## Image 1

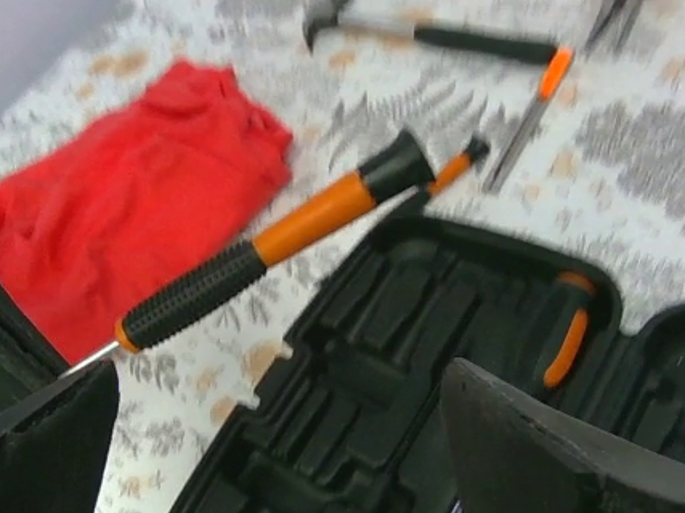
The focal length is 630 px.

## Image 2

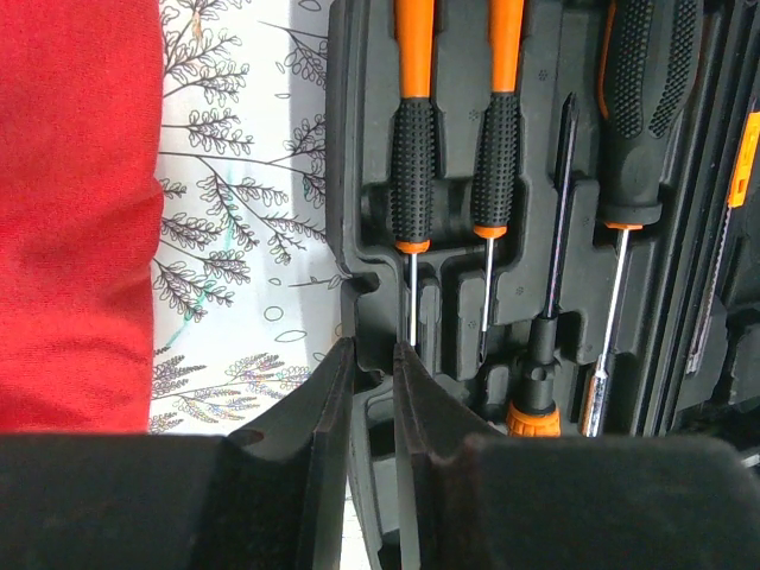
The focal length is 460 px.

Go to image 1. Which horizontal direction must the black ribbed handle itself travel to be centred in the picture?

Right

